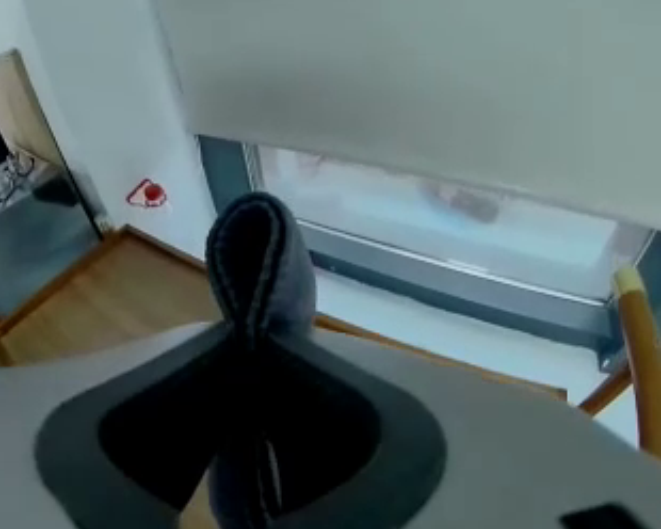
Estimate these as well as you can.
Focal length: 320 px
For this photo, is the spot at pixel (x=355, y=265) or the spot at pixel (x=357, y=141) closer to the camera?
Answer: spot at pixel (x=357, y=141)
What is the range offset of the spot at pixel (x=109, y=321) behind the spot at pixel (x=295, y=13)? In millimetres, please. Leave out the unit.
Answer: 55
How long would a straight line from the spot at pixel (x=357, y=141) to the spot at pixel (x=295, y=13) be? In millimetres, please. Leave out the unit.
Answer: 188
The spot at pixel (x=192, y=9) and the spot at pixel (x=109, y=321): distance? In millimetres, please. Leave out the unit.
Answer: 476
